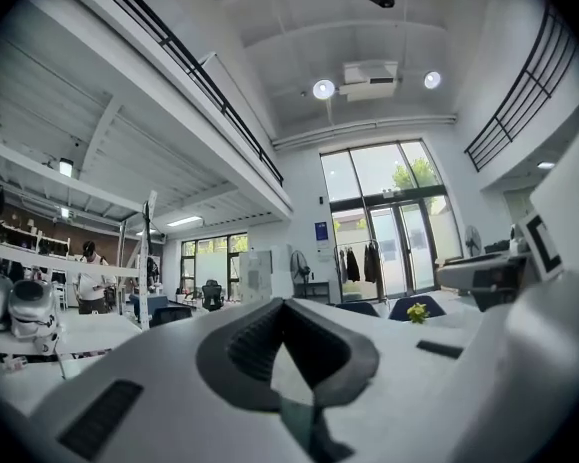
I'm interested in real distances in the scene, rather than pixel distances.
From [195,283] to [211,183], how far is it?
4.313 metres

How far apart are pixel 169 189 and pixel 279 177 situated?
2.787 m

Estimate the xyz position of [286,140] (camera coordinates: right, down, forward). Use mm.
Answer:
(-78, -2744, 4104)

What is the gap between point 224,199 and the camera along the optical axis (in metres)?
3.045

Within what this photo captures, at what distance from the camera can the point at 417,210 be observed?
134.16 inches

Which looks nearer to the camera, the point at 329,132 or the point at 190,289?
the point at 329,132

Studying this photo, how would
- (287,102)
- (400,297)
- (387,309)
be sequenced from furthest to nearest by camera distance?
(287,102), (400,297), (387,309)

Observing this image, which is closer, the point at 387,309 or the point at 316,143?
the point at 387,309

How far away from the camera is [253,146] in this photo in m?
2.747

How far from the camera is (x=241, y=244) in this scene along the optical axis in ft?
15.329

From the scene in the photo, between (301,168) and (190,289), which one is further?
(190,289)

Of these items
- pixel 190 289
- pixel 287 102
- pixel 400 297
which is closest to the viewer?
pixel 400 297

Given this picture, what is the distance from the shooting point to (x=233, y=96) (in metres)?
2.391

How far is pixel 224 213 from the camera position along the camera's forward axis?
385.0cm

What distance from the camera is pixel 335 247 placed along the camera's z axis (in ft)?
11.857

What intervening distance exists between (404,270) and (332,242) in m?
2.012

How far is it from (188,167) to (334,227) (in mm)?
3488

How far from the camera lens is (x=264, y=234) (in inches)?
165.30

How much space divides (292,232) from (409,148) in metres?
4.652

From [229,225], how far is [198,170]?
8.701ft

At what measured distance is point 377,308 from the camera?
2988 mm

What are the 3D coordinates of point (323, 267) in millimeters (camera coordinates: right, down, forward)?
(826, 879, 3594)

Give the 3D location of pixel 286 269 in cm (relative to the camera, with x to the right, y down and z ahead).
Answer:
(-6.8, 88.6, 345.8)
